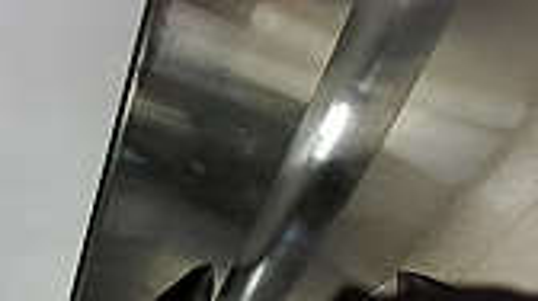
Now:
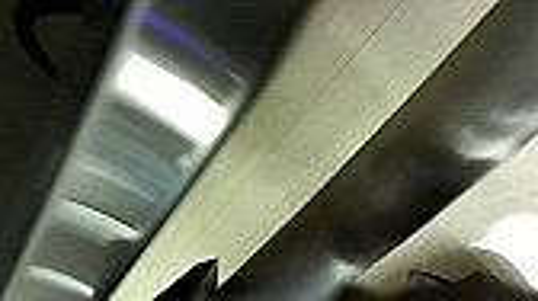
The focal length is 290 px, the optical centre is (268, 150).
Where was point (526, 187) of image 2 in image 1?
out of view
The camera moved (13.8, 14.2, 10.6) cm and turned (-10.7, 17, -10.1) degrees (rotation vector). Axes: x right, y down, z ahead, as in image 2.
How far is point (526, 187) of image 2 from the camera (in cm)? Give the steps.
Same point in image 1: out of view, so can't triangulate
Depth ≈ 53.2 cm
